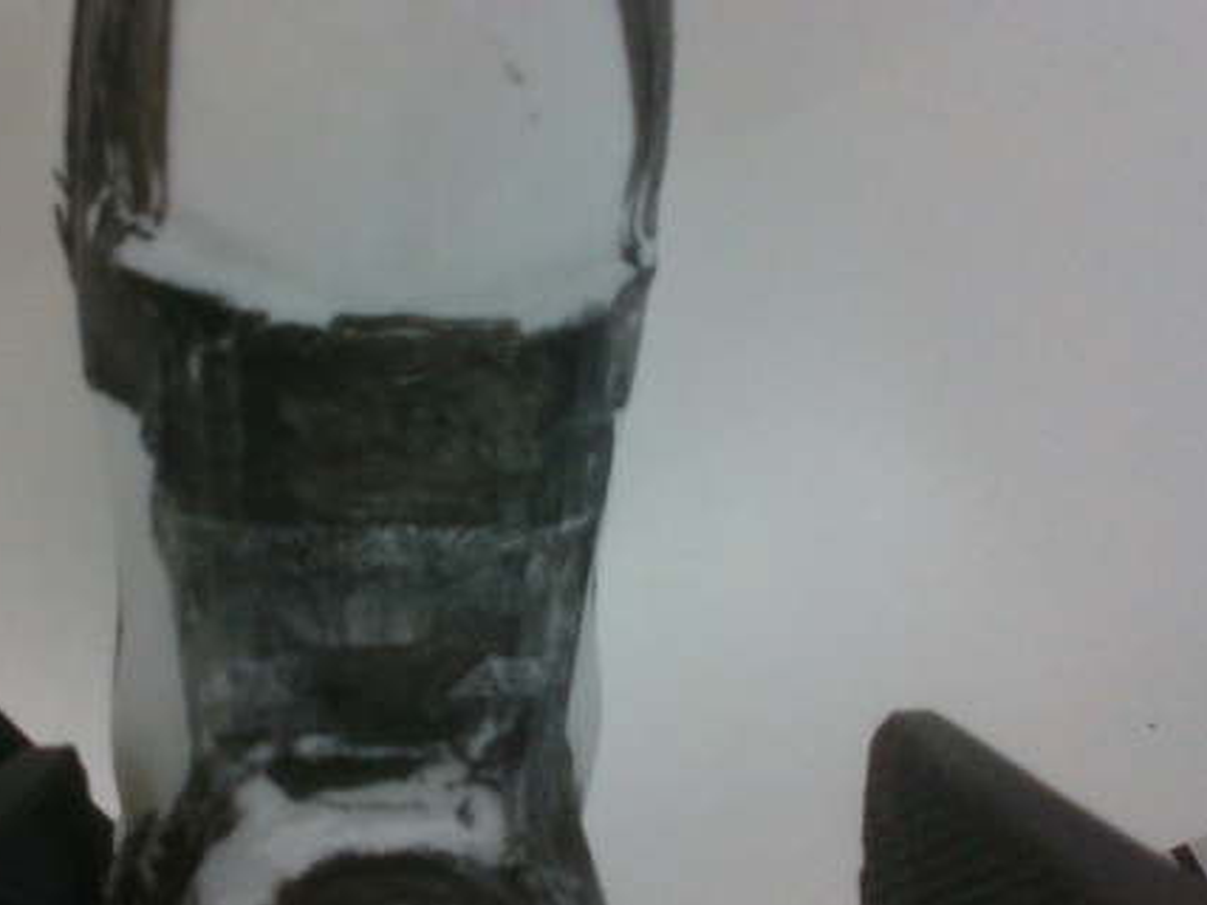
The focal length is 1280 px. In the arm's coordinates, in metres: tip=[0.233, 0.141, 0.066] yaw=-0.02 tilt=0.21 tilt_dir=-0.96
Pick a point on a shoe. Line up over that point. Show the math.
Shoe: at (354, 485)
Spot straight below the gripper: (422, 516)
Gap right in the picture ~ -0.011 m
Gap up in the picture ~ 0.044 m
Picture right, in the arm's axes = (cos(yaw), sin(yaw)) = (cos(-0.02), sin(-0.02)) = (1.000, -0.020)
Picture up, in the arm's axes = (-sin(yaw), cos(yaw)) = (0.020, 1.000)
Move = gap right * picture right + gap up * picture up = -0.011 * (1.000, -0.020) + 0.044 * (0.020, 1.000) = (-0.010, 0.044) m
Target = tip + move = (0.233, 0.141) + (-0.010, 0.044) = (0.223, 0.185) m
Distance to move = sqrt((-0.010)**2 + 0.044**2) = 0.045 m
Lined up before the move (within 0.02 m)? 0.045 >= 0.02, so no
